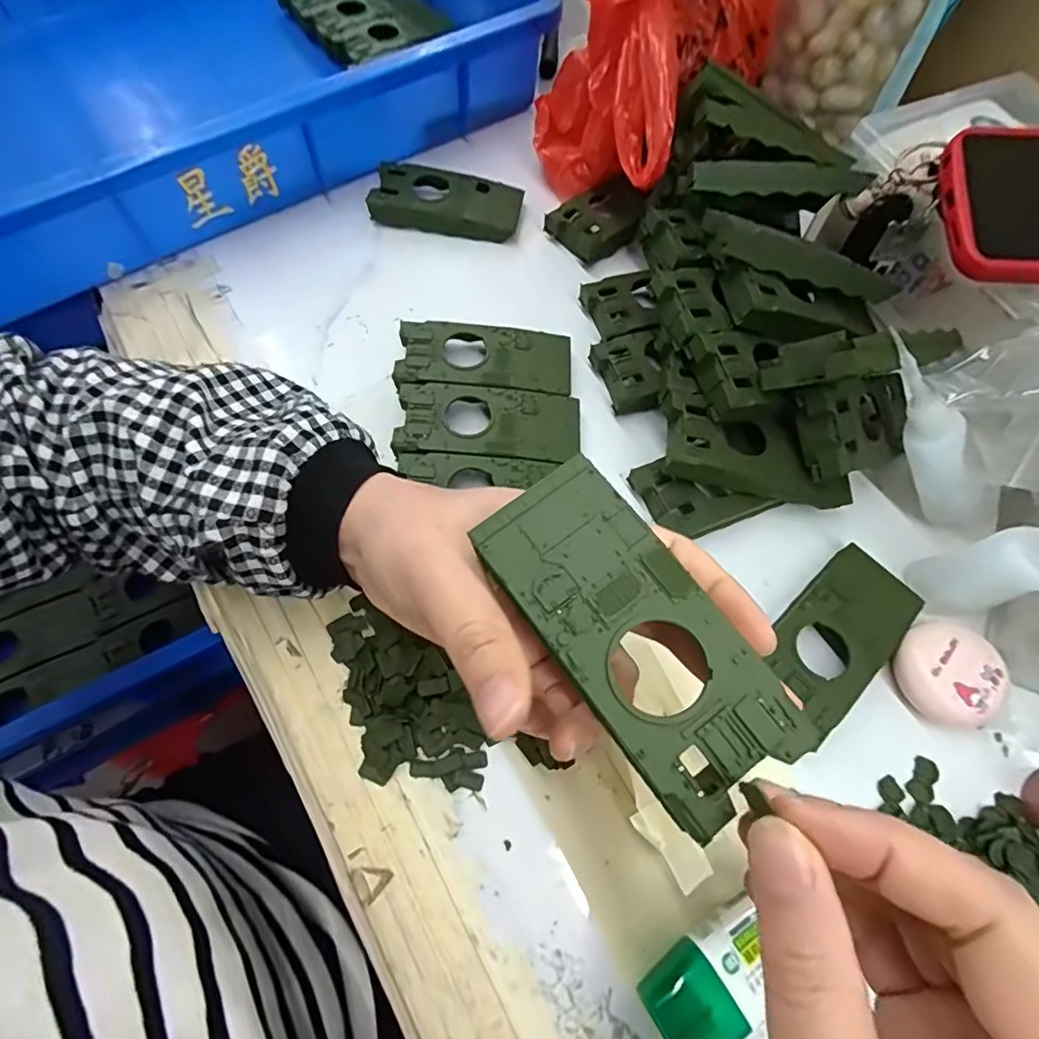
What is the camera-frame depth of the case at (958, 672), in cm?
27.1
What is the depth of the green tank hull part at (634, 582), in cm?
15.8
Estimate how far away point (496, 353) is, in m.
0.33
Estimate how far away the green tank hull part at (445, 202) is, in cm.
39.6
